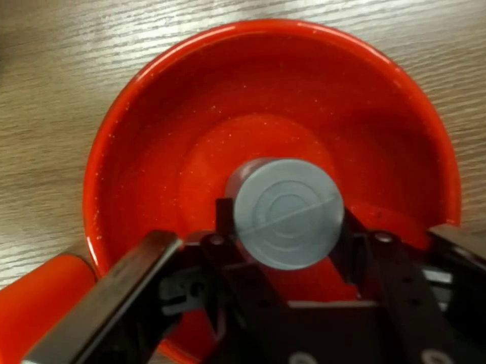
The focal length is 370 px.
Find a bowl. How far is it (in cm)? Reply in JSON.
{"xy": [270, 89], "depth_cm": 19.4}
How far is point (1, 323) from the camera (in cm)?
15.4
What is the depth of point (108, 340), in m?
0.083
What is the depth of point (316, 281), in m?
0.197
